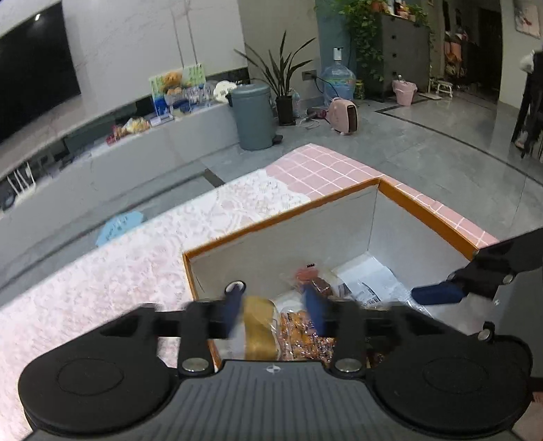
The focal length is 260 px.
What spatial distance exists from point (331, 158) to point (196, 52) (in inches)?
59.09

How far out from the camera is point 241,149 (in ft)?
5.379

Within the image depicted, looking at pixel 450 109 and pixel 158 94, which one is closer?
pixel 158 94

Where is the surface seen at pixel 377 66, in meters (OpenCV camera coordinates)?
(1.001, -1.475, 2.001)

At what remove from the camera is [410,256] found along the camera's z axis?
0.831ft

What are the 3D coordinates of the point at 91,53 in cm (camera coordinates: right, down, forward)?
(-109.9, -103.6, 105.3)

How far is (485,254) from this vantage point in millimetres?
134

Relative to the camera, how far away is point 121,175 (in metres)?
1.367

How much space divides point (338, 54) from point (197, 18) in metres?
1.207

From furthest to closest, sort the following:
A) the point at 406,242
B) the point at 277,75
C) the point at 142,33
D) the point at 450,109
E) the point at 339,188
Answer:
the point at 450,109 → the point at 277,75 → the point at 142,33 → the point at 339,188 → the point at 406,242

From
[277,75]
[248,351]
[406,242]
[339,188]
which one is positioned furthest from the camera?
[277,75]

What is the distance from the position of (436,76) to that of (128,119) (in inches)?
153.61

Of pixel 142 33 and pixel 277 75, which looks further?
pixel 277 75

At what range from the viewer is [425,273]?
0.237 m

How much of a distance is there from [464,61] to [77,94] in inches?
206.91

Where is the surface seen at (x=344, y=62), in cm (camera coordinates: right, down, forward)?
(67.9, -148.4, 204.5)

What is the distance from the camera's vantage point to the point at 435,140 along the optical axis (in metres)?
1.479

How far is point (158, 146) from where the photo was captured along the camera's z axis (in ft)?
4.667

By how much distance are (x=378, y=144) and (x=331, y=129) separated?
1.249 feet

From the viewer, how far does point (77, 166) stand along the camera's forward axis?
118.2cm

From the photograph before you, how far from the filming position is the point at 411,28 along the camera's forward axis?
190.1 centimetres

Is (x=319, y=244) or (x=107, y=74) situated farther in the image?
(x=107, y=74)

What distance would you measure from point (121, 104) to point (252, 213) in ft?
5.009
